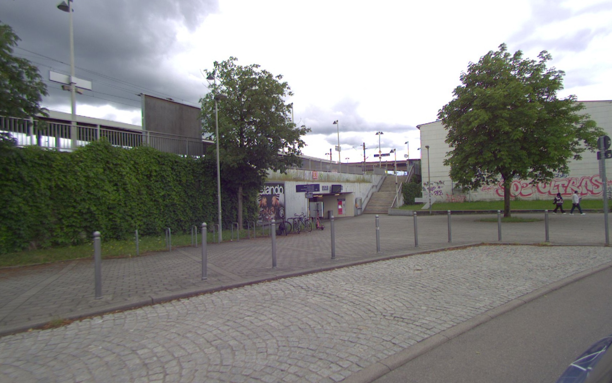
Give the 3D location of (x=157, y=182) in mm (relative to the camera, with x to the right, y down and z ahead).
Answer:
(-6740, -402, 15808)

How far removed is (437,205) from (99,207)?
3036 cm

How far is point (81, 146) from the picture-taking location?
13.4 meters

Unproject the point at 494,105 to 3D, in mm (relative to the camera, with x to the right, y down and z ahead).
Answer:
(11536, -5075, 21848)

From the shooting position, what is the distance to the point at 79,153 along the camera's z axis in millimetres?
12979

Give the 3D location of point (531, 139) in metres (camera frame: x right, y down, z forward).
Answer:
(13.74, -3.05, 21.85)

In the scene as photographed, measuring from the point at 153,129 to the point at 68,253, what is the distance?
766 centimetres

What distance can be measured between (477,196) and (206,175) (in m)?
30.3

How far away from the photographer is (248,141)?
18.8 metres

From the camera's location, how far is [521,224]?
18.5 metres

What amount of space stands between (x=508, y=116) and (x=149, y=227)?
20.9m

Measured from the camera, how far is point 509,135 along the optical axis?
21.3m

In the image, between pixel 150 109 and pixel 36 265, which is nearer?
pixel 36 265

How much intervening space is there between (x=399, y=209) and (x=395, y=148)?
20.8ft

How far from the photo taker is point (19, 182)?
11229 millimetres

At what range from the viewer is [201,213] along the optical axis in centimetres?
1814

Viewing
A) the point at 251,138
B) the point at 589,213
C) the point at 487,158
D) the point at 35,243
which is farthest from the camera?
the point at 589,213

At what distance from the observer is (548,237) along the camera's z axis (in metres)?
12.0

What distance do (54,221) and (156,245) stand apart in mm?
3462

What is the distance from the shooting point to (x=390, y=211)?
36845mm

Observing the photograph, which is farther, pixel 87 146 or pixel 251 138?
pixel 251 138

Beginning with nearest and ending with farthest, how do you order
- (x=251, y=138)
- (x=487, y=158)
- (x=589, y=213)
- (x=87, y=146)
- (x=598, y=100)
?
(x=87, y=146) < (x=251, y=138) < (x=487, y=158) < (x=589, y=213) < (x=598, y=100)

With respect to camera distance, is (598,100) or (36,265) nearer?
(36,265)
